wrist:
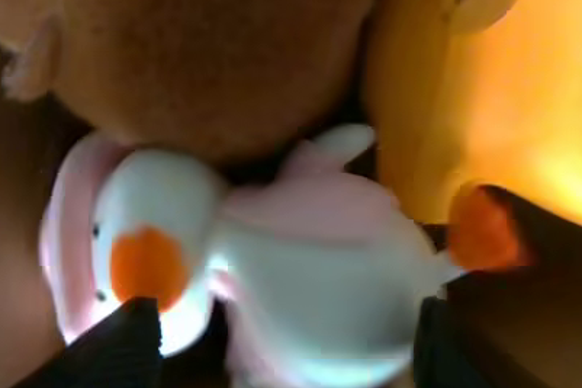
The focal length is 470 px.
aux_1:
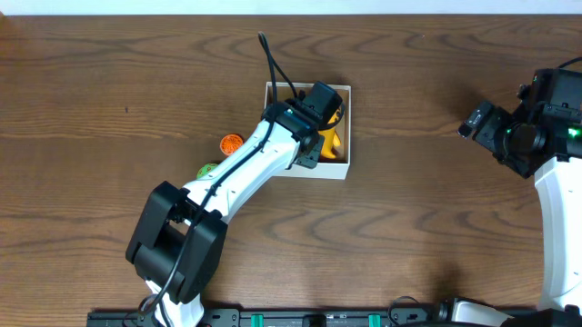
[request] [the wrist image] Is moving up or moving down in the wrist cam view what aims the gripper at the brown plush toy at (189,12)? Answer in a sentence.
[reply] For the jaws to point directly at the brown plush toy at (189,12), the camera frame direction is up.
